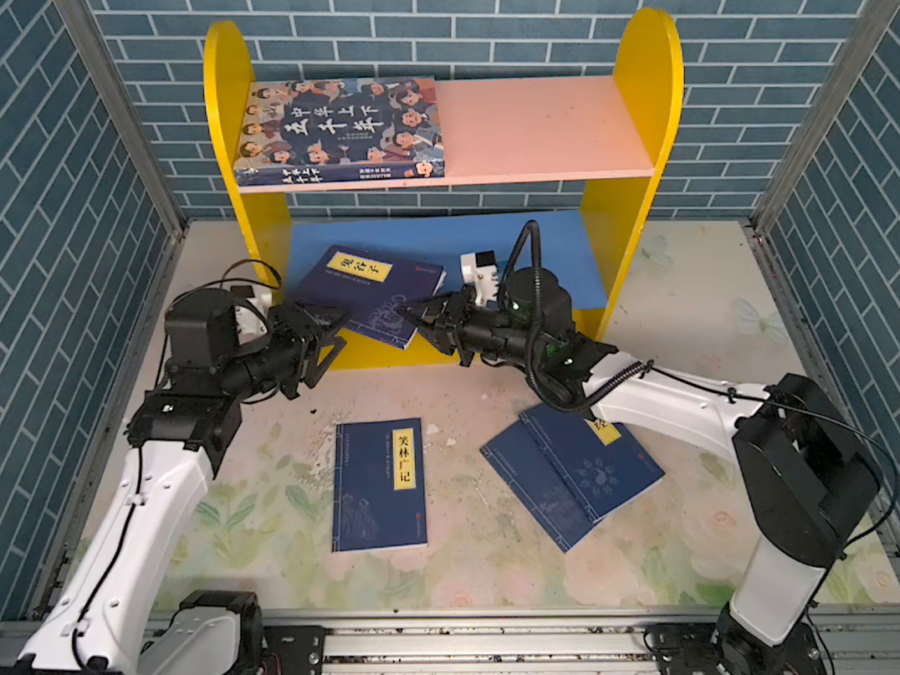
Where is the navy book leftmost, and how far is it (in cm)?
(380, 503), 86.8 cm
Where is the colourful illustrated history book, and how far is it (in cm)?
(294, 132), 73.1 cm
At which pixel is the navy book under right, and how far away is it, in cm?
(518, 452), 92.1 cm
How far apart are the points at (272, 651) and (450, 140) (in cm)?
66.4
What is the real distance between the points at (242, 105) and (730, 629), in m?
0.826
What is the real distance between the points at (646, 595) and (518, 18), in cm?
84.8
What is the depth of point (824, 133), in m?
1.095
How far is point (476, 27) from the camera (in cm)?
97.1
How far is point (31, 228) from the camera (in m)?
0.845
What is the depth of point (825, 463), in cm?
50.6
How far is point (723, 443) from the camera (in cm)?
52.4
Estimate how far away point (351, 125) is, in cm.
74.1
